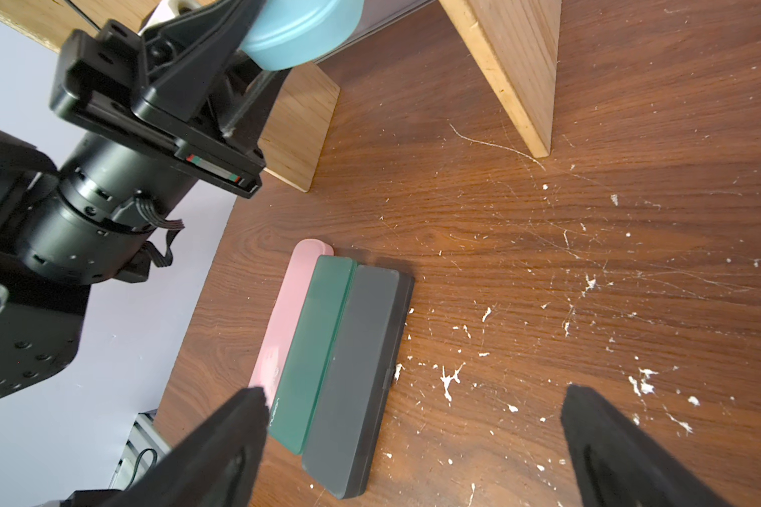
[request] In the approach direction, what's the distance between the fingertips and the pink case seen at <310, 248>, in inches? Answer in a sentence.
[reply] The gripper's remaining advance to be level with the pink case seen at <310, 248> is 13.7 inches.
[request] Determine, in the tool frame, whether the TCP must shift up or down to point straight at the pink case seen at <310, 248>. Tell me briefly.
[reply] Shift down.
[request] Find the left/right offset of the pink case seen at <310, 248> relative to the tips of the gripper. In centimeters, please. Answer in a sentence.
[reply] For the fingers to line up with the pink case seen at <310, 248>, the hand should shift 13.8 centimeters left.
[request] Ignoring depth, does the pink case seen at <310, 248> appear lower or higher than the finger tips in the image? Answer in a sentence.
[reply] In the image, the pink case seen at <310, 248> appears higher than the finger tips.
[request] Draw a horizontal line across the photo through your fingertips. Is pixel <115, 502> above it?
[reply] No.
